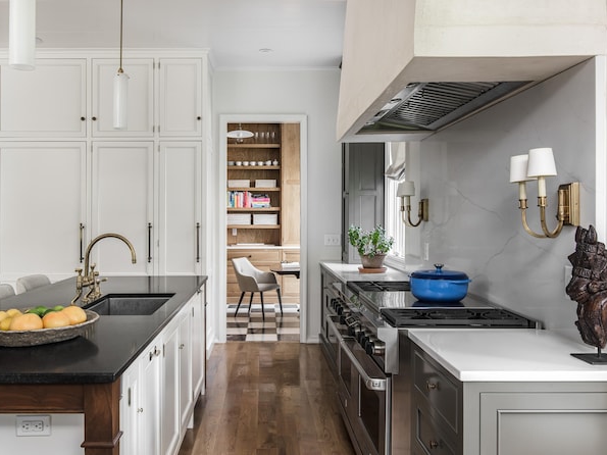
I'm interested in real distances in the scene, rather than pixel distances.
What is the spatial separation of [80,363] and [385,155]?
3.92 m

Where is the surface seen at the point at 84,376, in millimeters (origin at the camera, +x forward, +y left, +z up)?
(1445, 607, -414)

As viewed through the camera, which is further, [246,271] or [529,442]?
[246,271]

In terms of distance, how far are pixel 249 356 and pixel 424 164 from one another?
2518mm

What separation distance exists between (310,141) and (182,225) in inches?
62.4

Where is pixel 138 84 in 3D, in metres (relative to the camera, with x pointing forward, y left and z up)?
(4.77, 1.51, 1.31)

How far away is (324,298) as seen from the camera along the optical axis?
194 inches

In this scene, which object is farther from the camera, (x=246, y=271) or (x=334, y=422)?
(x=246, y=271)

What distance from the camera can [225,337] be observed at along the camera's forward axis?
17.9 ft

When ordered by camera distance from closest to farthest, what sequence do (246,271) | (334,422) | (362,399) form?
(362,399)
(334,422)
(246,271)

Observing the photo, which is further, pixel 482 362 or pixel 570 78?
pixel 570 78

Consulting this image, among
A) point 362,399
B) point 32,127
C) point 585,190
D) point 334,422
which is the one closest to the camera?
point 585,190

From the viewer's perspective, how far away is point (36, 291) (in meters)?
3.00

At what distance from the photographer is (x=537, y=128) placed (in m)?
1.99

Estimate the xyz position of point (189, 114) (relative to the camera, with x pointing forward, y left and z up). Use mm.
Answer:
(4762, 1041, 1027)

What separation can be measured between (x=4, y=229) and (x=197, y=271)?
1.83 meters

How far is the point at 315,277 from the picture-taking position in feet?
17.7

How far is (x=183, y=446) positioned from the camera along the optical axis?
2958 mm

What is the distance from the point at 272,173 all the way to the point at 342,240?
3.19 metres

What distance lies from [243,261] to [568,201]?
5.60 meters

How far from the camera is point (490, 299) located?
2.46 meters

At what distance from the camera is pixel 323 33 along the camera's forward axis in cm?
432

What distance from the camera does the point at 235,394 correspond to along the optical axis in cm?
385
